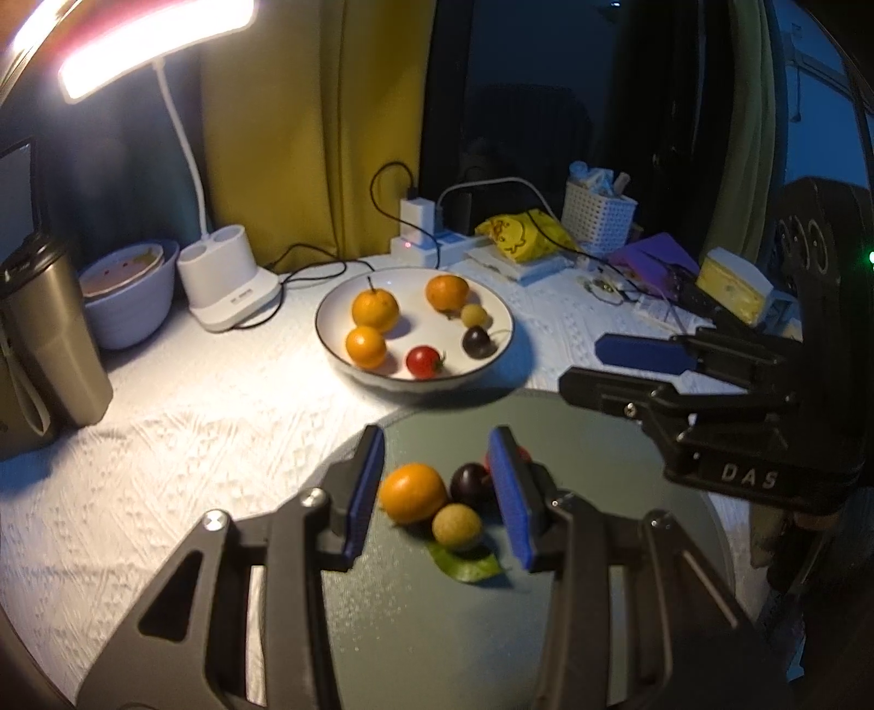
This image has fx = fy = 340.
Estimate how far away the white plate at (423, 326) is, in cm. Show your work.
Physical size ≈ 17.0 cm
Edges: (315, 322), (511, 338)
Size in pixels = √((511 - 315)² + (338 - 322)²) = 197 px
Depth = focal length × physical size / size in pixels = 340 × 17.0 / 197 = 29.3 cm
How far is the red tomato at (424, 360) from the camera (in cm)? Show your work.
Physical size ≈ 2.5 cm
Edges: (411, 373), (436, 350)
Size in pixels = √((436 - 411)² + (373 - 350)²) = 34 px
Depth = focal length × physical size / size in pixels = 340 × 2.5 / 34 = 25.0 cm
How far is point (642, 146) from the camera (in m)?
0.69
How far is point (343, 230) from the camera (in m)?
0.41
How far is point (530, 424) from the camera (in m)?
0.24
